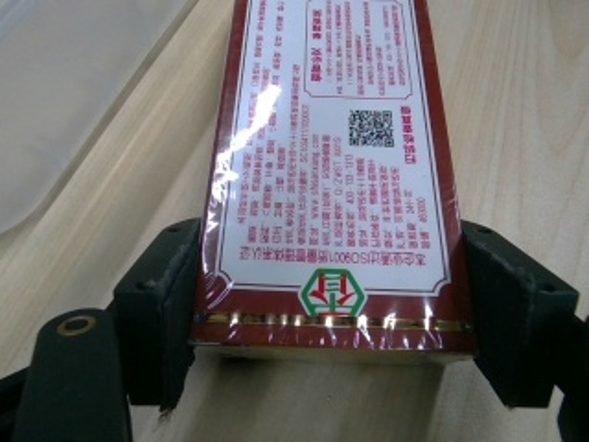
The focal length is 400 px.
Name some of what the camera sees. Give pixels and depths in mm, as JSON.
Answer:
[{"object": "box", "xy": [332, 155], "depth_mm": 87}]

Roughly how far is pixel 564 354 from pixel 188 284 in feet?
0.216

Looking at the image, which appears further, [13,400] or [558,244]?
[558,244]

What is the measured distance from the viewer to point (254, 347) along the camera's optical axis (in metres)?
0.073

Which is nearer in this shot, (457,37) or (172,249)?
(172,249)

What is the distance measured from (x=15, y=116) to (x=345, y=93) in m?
0.109

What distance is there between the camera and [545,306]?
0.064 metres

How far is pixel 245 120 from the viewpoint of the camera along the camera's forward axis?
9.1 cm

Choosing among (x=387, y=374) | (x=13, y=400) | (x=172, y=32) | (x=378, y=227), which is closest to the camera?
(x=13, y=400)

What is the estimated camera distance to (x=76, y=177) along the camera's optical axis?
0.403 ft

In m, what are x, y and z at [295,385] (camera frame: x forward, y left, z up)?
(0.101, 0.000, -0.042)

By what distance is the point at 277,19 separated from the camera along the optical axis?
105mm

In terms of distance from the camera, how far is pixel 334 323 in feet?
0.240

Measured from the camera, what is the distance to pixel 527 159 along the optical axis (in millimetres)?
128

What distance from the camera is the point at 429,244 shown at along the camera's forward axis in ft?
0.262

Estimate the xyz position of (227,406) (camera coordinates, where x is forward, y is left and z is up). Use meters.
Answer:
(0.099, 0.017, -0.046)

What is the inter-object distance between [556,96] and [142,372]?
153mm

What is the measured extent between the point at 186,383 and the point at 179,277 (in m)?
0.044
